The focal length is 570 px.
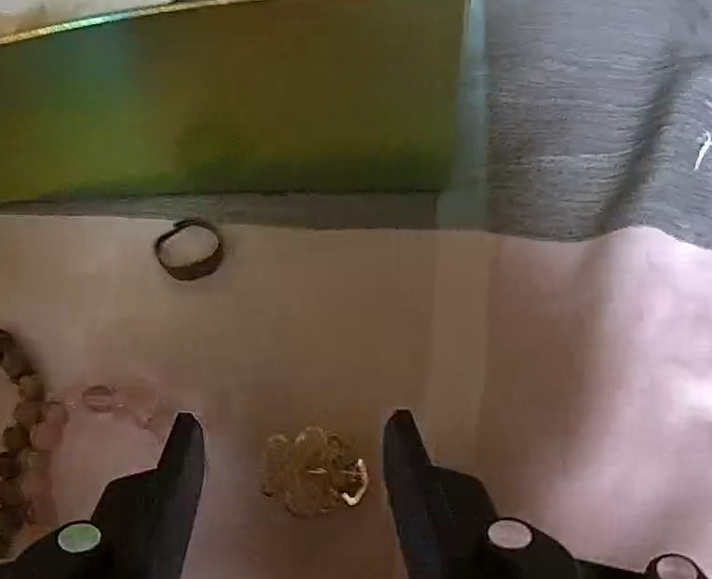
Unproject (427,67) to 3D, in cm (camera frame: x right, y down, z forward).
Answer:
(1.7, -5.1, 12.6)

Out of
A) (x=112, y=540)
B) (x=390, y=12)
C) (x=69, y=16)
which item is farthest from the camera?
(x=69, y=16)

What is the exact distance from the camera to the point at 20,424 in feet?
0.468

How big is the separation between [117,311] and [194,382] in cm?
3.4

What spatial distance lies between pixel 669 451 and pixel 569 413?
0.032m

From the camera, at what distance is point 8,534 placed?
0.127 meters

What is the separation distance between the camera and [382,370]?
5.81 inches

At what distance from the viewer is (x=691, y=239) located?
0.158 m

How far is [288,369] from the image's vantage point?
0.149 metres

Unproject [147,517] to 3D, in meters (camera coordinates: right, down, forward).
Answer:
(-0.032, 0.036, 0.080)

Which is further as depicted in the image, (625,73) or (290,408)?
(625,73)

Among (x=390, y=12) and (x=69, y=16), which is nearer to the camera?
(x=390, y=12)

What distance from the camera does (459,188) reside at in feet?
0.563

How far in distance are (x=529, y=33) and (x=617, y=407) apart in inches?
5.76

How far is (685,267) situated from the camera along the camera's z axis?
0.154 meters

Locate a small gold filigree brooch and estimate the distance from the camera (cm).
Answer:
(314, 468), 13.7 cm

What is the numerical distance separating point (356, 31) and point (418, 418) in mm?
93

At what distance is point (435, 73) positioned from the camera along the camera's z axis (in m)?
0.128
